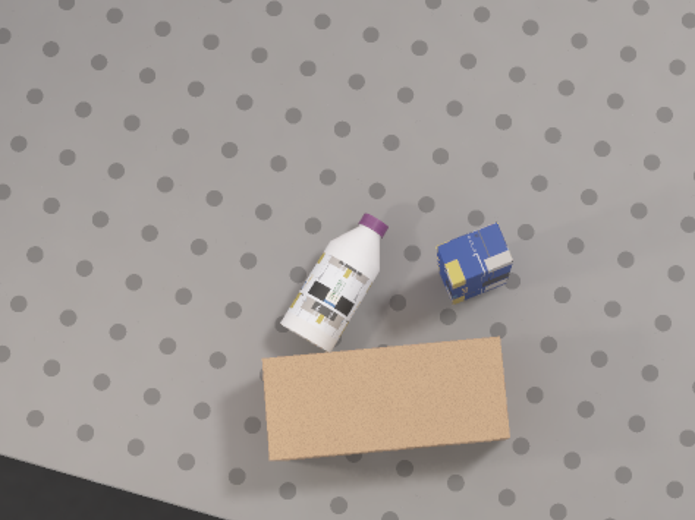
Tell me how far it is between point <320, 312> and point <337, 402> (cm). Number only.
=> 10.7
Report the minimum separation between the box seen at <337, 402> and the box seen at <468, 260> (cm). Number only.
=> 4.9
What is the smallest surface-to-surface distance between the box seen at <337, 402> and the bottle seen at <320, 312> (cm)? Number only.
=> 0.7
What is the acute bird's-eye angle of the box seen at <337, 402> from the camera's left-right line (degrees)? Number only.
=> 5
